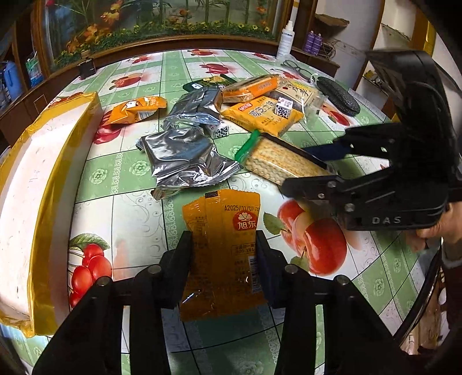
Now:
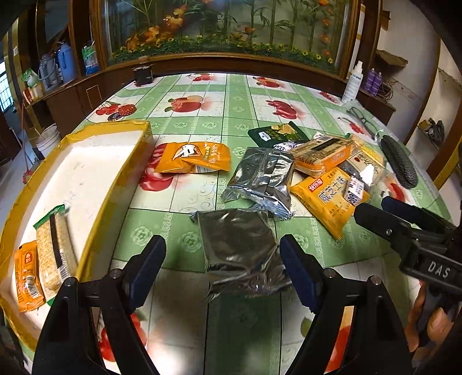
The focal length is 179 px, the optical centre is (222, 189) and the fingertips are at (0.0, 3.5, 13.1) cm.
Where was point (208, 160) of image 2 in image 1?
[148, 106]
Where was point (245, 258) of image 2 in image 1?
[184, 154]
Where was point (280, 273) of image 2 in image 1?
[221, 162]
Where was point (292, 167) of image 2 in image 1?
[219, 94]
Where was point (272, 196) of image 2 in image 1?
[202, 113]
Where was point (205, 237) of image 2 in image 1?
[148, 151]
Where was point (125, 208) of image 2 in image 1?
[82, 163]
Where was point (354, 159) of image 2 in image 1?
[282, 89]
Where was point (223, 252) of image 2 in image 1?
[163, 155]
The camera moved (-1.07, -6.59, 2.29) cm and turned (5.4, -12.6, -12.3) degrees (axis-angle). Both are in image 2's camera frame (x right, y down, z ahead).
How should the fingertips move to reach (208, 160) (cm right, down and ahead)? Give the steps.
Same point in image 1: (148, 106)
Lens distortion: too large to triangulate
Depth ≈ 19.7 cm
Right of the camera = (x - centre x) × depth / focal length = (208 - 222) × 19.7 / 179 = -1.5 cm
Down from the camera = (y - centre y) × depth / focal length = (160 - 189) × 19.7 / 179 = -3.2 cm
From the fingertips = (right, down, depth) - fingertips = (-1.5, -3.2, 19.7) - (0.0, 3.5, 13.1) = (-1.5, -6.7, 6.6) cm
Between the fingers? no
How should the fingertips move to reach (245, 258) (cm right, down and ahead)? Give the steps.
Same point in image 1: (184, 154)
Lens distortion: small
Corrected for the turn = (184, 154) rotated by (-5.4, 12.6, 12.3) degrees = (230, 169)
Shift in y = 169 - 258 = -89 px
Pixels from centre = 169 - 189 = -20 px
Depth = (focal length × move down - pixels from centre × move ahead) / shift = (179 × (-6.59) - (-20) × 2.29) / (-89) = (-1179.61 - (-45.8)) / (-89) = -1133.81 / (-89) = 12.7 cm
Right of the camera ≈ 1.7 cm
Down from the camera ≈ 5.2 cm
From the fingertips = (right, down, depth) - fingertips = (1.7, 5.2, 12.7) - (0.0, 3.5, 13.1) = (1.7, 1.7, -0.4) cm
Between the fingers? maybe
